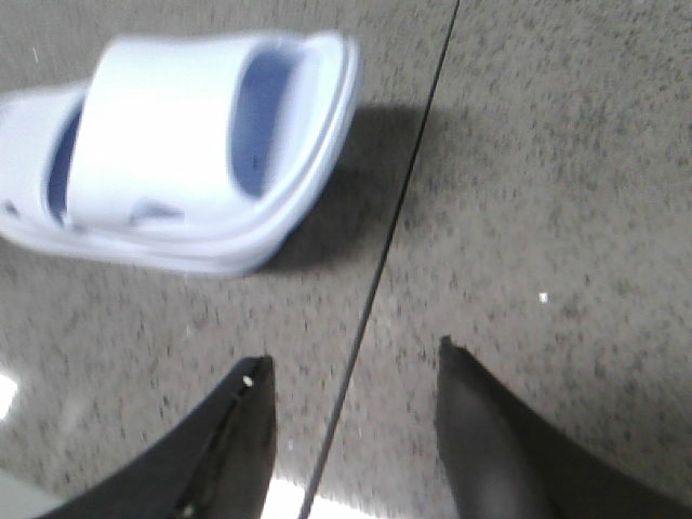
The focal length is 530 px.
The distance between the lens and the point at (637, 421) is 7.7 inches.
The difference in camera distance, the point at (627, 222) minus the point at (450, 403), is 4.9 inches.
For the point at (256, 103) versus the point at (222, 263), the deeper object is the point at (222, 263).
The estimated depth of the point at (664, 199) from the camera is 8.9 inches.
